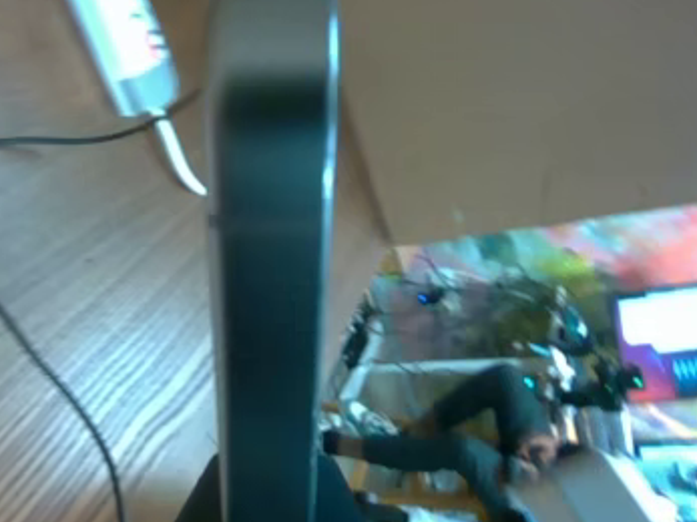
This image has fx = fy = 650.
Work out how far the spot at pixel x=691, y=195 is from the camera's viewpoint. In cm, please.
81.5 centimetres or so.

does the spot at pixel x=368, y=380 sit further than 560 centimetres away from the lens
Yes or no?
No.

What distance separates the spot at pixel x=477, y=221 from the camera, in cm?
It's about 92.3 centimetres away.

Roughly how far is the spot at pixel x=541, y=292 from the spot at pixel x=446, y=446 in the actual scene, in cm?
It comes to 97.3 centimetres.

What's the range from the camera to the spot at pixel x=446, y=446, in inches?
That's 62.2 inches.

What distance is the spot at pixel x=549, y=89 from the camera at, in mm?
It's roughly 789 millimetres from the lens.

